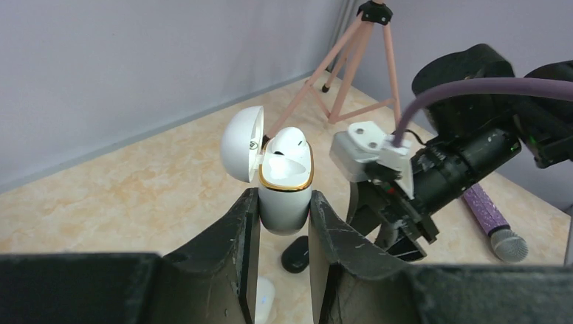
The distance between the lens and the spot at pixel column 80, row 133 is 0.530 m.
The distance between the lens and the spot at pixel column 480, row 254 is 0.568 m.
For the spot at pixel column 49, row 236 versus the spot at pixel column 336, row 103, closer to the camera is the spot at pixel column 49, row 236.
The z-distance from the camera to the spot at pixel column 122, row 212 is 0.477 m.
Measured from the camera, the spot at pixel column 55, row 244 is 0.420 m away.
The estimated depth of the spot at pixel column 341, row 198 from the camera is 0.597 m.
